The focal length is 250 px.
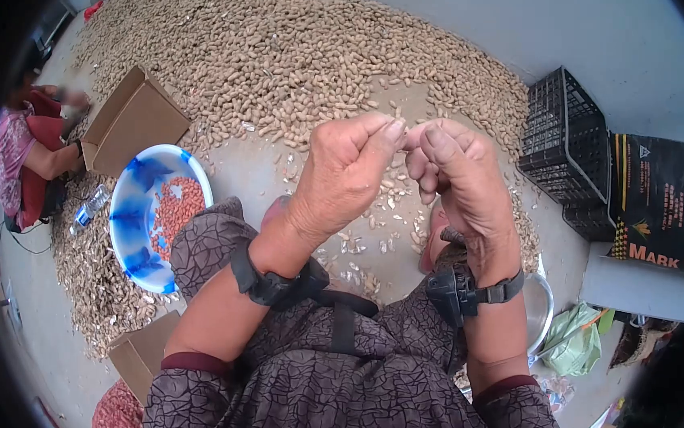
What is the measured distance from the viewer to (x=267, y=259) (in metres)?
0.180

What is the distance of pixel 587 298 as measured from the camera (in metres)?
0.608

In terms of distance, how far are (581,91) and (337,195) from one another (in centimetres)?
104.4

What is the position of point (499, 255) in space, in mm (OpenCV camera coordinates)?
(137, 36, 183)

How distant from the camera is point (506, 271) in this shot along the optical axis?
0.187 metres

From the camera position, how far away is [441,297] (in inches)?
8.19

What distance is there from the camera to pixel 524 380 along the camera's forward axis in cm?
16.4

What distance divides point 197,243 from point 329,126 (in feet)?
0.557

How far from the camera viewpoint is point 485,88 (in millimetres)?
708

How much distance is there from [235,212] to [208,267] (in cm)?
19.8

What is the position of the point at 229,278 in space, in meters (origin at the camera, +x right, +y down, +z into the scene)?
(-0.093, 0.052, 0.185)

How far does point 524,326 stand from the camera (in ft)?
0.684

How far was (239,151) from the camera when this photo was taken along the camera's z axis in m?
0.642

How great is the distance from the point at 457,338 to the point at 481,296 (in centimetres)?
10.9

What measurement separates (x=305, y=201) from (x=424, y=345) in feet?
0.951

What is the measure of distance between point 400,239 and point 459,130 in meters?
0.510

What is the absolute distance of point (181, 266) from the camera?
20.9 cm

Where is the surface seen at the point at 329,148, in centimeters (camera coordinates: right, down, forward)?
(-0.9, -4.3, 16.0)
